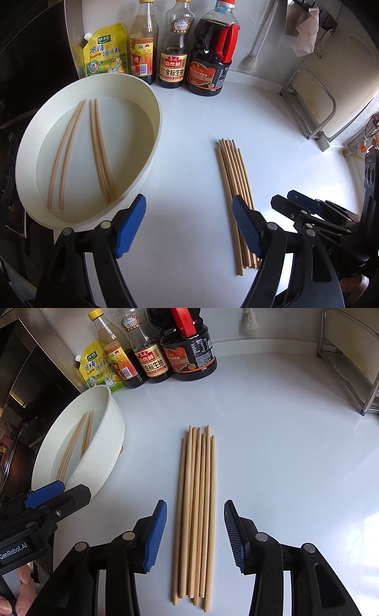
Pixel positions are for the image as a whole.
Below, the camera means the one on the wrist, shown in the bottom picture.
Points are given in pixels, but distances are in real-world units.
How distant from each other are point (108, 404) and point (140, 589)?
285 millimetres

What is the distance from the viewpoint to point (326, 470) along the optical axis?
0.547 feet

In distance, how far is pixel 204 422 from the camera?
0.862 ft

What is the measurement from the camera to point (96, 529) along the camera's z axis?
0.233 m

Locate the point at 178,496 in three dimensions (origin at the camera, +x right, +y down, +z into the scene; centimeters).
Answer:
(-1.6, 4.6, 21.7)

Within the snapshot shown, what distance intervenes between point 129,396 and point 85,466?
248mm

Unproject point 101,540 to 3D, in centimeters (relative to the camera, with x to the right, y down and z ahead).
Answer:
(-14.5, 12.7, 22.0)

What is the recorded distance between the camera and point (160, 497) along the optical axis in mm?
224

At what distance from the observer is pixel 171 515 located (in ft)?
0.684

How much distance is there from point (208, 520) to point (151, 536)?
0.395 feet

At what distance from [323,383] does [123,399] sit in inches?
18.83

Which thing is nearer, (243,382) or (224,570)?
(224,570)

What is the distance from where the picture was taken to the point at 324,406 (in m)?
0.206

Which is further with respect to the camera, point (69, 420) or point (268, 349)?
point (69, 420)

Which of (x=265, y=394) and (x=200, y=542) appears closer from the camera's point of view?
(x=200, y=542)

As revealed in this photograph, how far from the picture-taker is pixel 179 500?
21.1 cm

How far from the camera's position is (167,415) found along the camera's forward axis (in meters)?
0.297
